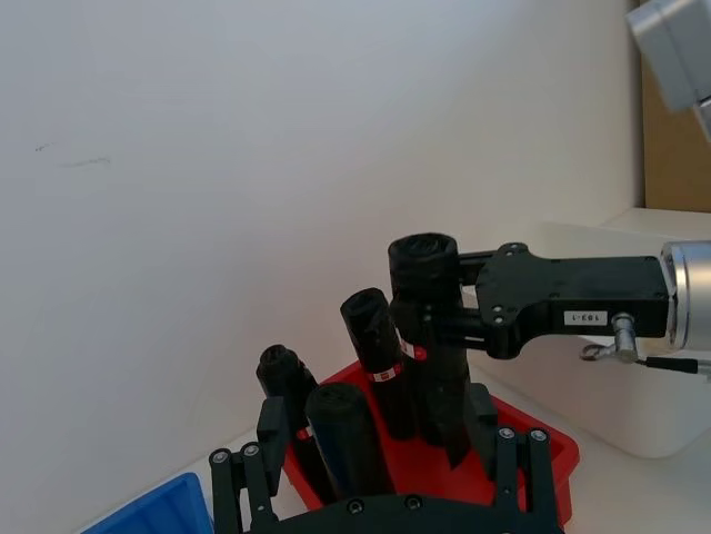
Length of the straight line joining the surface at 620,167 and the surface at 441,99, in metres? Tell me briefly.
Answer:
Estimated: 0.447 m.
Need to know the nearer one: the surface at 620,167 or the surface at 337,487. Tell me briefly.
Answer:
The surface at 337,487, I think.
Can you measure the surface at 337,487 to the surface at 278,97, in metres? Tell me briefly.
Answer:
approx 0.395 m
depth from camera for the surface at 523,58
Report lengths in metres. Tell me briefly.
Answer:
Close to 0.659 m.
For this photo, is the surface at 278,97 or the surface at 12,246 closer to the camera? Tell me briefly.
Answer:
Looks like the surface at 12,246.
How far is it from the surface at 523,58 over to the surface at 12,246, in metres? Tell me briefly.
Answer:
0.690 m
